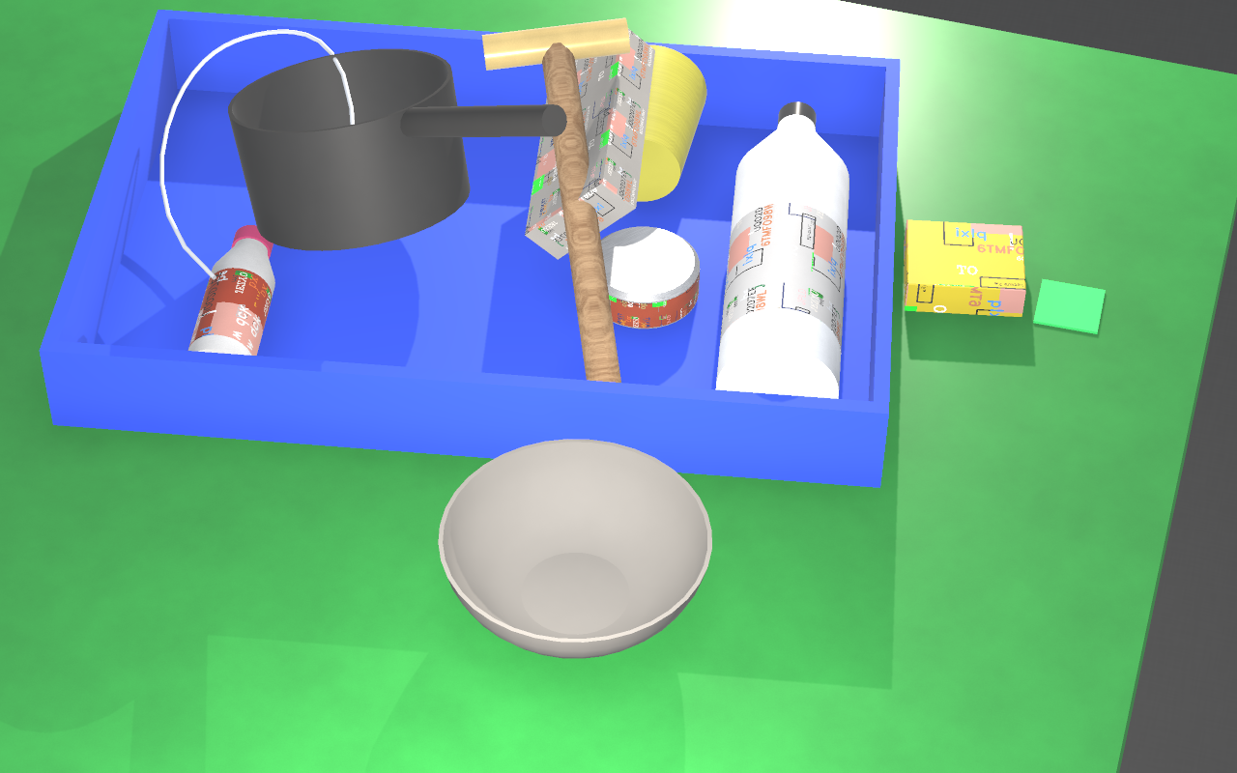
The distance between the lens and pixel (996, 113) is 2.3 m.
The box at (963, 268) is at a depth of 2.1 m.
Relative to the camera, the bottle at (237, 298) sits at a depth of 2.0 m.
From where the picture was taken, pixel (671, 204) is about 2.2 m away.
